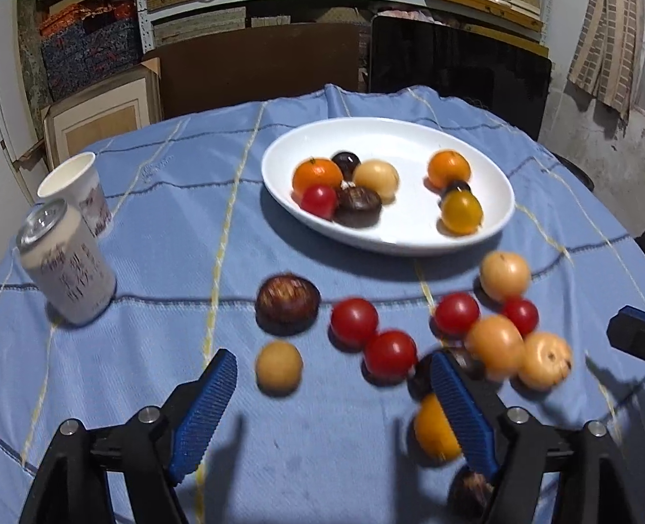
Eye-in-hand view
whats closer to the camera point (425,351) or point (277,213)

point (425,351)

whats closer to the camera point (496,355) or point (210,309)

point (496,355)

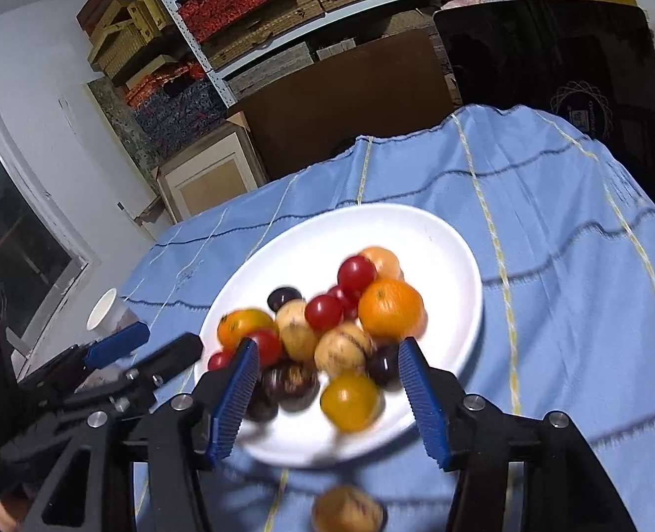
whats closer to the camera point (113,252) or point (566,279)

point (566,279)

whats closer to the camera point (219,501) or point (206,137)

point (219,501)

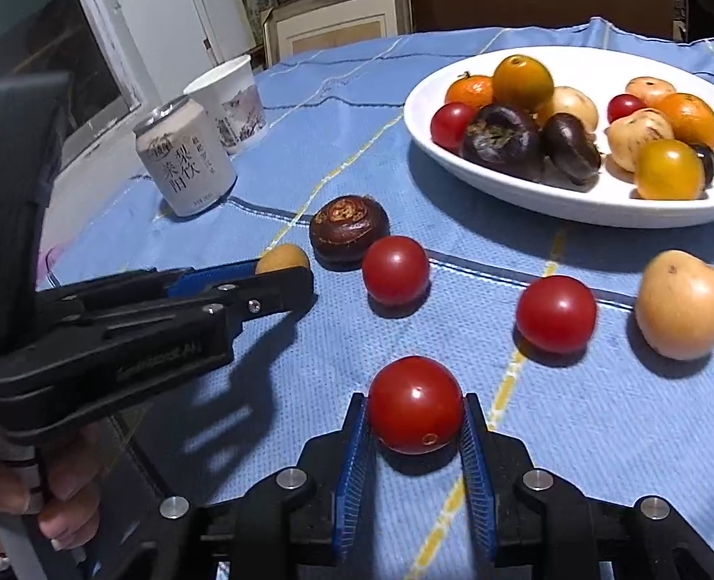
whats closer to the camera point (333,176) or point (327,77)

point (333,176)

whats closer to the camera point (276,6) or point (303,206)

point (303,206)

